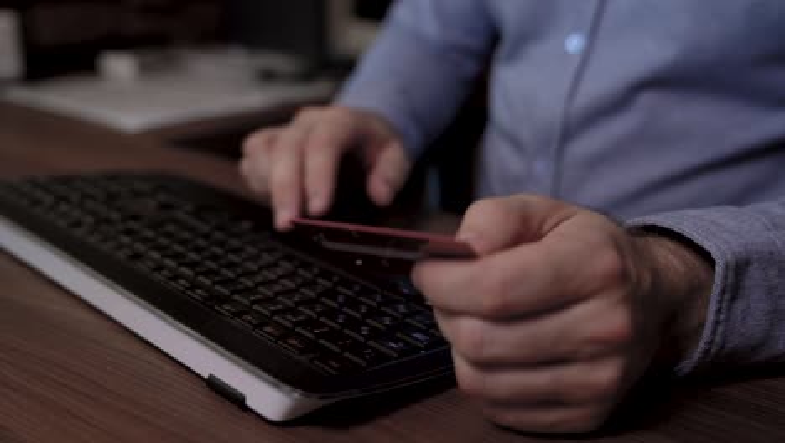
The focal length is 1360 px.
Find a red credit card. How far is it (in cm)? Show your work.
Position in the image: (383, 240)
Opposite edges: (296, 227), (475, 254)
Apparent size = sqrt((475 - 296)^2 + (254 - 227)^2) = 181 px
Actual size ≈ 7.0 cm
Distance from the camera = focal length * actual size / apparent size = 1360 * 7.0 / 181 = 52.6 cm
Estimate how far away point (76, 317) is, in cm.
64.3
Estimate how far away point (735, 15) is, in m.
0.777
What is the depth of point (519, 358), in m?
0.520
